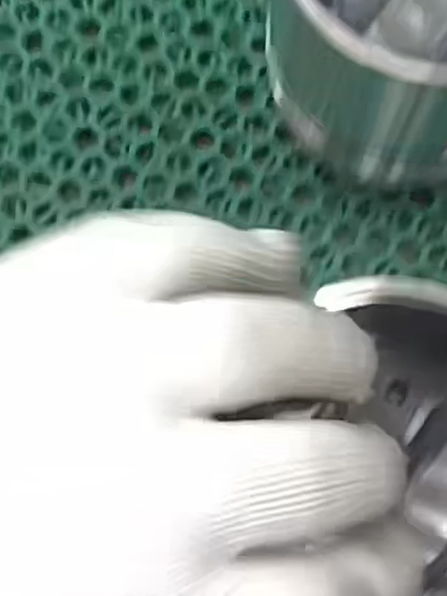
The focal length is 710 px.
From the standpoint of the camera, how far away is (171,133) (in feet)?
0.874

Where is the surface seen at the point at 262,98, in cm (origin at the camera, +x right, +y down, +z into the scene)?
(1.5, -7.4, 26.5)

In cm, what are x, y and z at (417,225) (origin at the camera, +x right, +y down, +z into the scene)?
(7.1, -2.7, 25.4)

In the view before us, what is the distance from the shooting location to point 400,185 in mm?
256

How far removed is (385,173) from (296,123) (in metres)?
0.038

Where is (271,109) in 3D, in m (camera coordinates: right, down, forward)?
(0.018, -0.070, 0.264)

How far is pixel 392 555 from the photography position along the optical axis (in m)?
0.147

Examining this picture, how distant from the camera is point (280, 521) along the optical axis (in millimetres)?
128

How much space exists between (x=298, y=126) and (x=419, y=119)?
44 millimetres

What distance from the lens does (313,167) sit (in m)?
0.260

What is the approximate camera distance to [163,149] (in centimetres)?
26.6

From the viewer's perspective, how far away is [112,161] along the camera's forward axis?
0.267 meters

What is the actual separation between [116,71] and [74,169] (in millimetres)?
41

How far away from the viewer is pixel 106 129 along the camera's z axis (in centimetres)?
26.9

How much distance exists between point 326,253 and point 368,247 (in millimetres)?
15

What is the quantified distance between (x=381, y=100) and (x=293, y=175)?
4.2 centimetres

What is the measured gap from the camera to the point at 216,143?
0.868ft

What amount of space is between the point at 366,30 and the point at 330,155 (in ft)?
0.148
